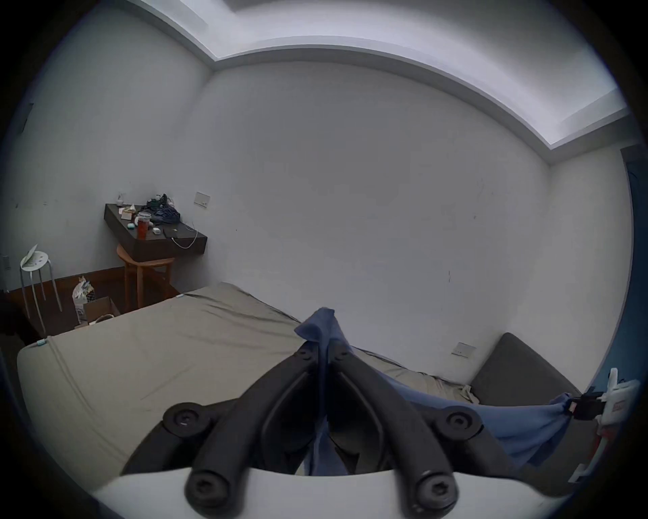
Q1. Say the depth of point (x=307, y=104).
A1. Looks like 101.4 cm.

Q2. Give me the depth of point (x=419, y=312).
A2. About 102.5 cm.

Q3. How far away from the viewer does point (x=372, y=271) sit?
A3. 106.0 cm from the camera.

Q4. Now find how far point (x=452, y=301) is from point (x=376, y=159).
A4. Around 95.4 cm.

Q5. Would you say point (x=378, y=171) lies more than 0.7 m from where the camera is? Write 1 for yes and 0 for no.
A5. 1

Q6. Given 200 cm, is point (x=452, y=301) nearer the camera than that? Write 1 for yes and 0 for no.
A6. 1

